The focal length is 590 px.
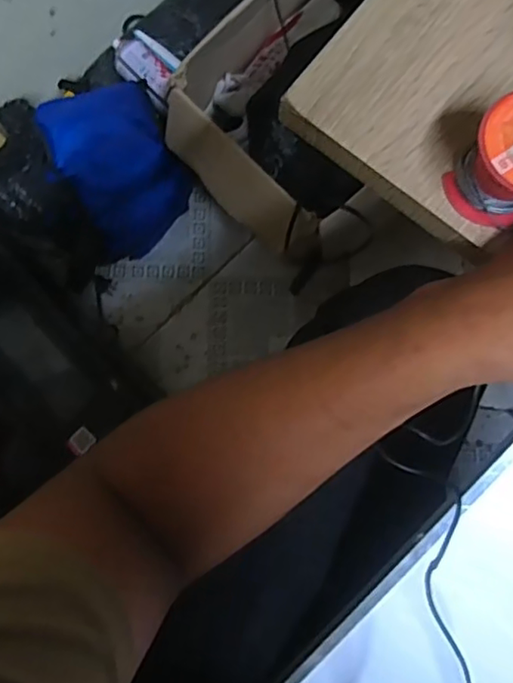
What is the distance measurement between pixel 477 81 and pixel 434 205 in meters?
0.078

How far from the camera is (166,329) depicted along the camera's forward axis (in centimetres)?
106.0

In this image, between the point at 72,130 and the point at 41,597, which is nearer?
the point at 41,597

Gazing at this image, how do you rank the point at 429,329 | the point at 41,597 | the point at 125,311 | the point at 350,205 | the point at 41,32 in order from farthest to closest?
1. the point at 125,311
2. the point at 41,32
3. the point at 350,205
4. the point at 429,329
5. the point at 41,597

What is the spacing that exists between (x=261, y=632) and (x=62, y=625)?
206 millimetres

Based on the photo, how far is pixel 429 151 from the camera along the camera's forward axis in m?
0.326

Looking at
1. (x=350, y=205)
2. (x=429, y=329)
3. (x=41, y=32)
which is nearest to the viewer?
(x=429, y=329)

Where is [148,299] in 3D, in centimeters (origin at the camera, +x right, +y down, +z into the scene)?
(-19.6, -7.8, 106.0)

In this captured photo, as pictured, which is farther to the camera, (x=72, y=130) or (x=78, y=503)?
(x=72, y=130)

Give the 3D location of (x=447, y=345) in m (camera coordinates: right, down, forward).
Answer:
(0.087, 0.001, 0.277)

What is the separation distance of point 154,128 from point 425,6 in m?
0.642

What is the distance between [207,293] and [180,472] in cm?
76.2

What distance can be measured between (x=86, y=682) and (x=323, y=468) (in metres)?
0.148

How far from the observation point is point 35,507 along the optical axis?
0.996 feet

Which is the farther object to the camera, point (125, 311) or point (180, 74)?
point (125, 311)

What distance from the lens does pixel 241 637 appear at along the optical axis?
413 mm

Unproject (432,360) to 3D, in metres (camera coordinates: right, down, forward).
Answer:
(0.082, 0.008, 0.281)

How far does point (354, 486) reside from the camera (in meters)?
0.425

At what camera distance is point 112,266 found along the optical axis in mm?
1046

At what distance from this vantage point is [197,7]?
0.973 m

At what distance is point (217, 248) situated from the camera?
1063mm

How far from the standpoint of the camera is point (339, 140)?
32.6 centimetres

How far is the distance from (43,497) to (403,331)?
0.202m
